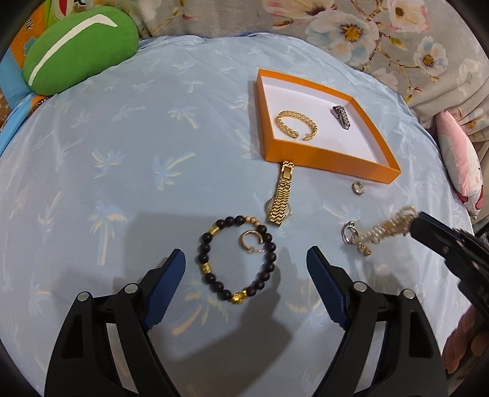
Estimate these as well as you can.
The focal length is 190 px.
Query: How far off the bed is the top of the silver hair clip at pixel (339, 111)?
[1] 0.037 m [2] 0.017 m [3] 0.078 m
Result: 2
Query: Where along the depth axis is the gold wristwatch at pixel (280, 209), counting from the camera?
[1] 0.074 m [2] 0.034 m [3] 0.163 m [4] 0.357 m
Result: 3
